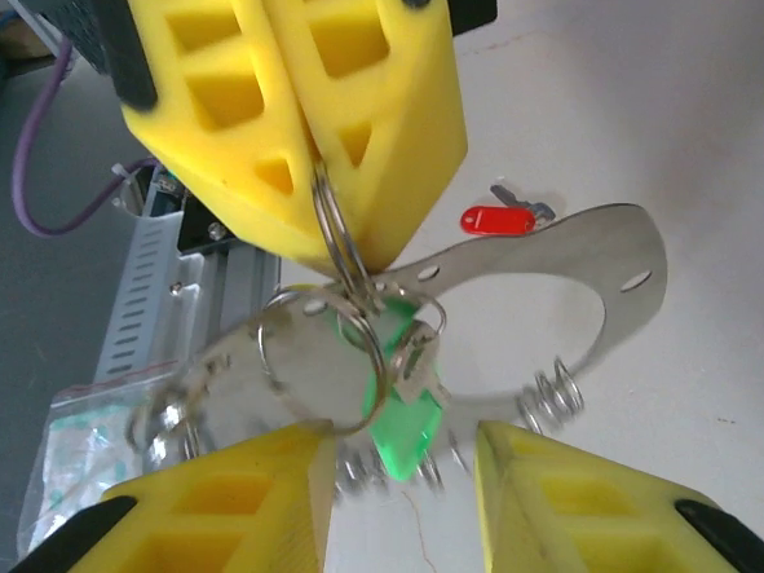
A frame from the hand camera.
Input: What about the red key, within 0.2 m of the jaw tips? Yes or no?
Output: no
